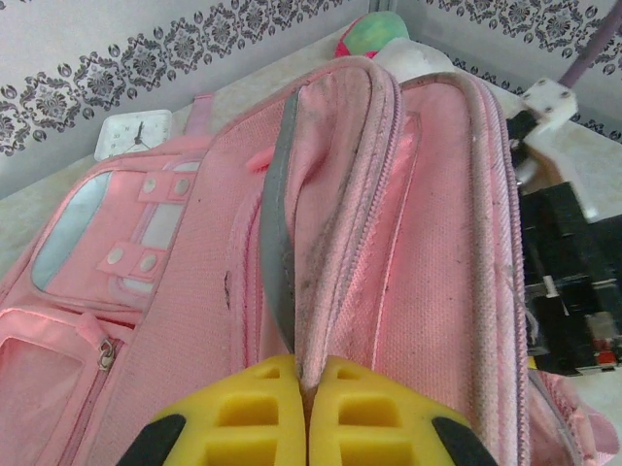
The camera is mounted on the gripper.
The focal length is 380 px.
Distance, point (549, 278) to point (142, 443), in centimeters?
14.2 cm
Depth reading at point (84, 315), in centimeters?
24.8 cm
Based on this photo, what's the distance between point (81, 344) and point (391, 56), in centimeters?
45.3 cm
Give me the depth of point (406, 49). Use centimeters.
47.9 cm
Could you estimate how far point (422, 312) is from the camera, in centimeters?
9.4 cm
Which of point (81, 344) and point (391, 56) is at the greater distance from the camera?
point (391, 56)
